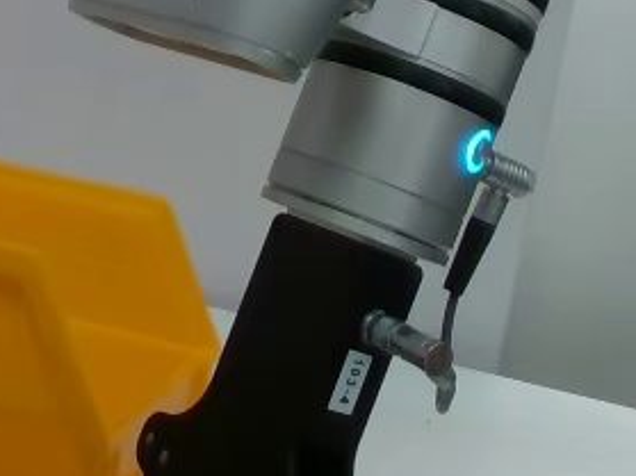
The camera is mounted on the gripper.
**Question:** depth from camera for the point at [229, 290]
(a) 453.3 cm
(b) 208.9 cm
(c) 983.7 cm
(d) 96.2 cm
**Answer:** d

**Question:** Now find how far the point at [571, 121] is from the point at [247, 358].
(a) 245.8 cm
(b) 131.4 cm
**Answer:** a

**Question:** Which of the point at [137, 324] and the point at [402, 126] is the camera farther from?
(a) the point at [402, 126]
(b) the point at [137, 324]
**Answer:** b

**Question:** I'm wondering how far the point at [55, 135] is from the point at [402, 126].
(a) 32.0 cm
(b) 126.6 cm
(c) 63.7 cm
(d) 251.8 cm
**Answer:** c

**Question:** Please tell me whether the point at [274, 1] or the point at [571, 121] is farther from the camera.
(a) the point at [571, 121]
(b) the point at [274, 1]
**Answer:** a

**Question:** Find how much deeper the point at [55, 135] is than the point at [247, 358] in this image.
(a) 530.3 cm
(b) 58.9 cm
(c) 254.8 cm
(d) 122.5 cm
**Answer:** b

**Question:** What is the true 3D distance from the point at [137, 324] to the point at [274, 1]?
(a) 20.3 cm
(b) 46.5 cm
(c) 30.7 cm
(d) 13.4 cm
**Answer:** c

